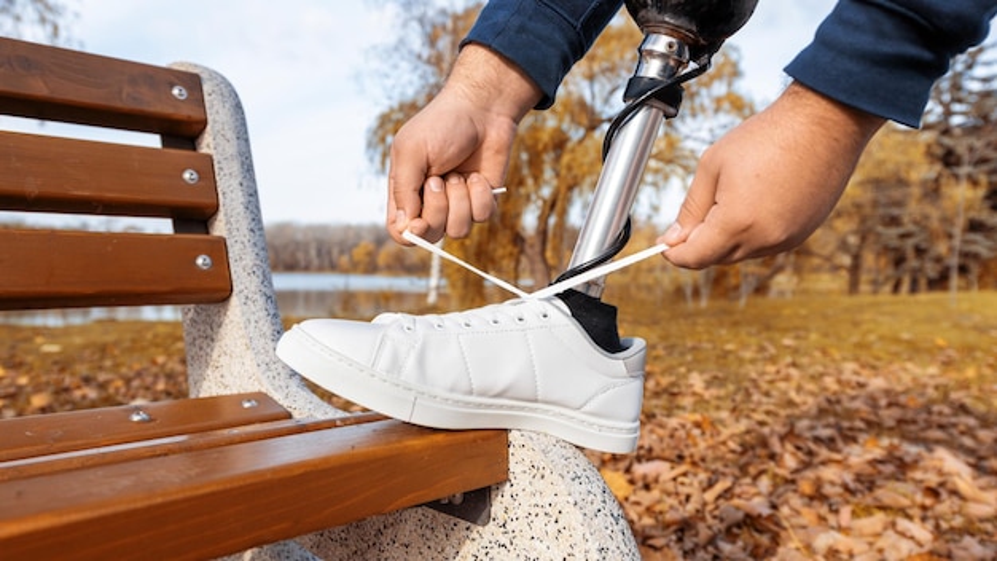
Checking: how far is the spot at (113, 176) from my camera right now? 119.3cm.
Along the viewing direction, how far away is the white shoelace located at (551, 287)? Its depth is about 95.8cm.
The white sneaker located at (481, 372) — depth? Looks like 88.9cm.
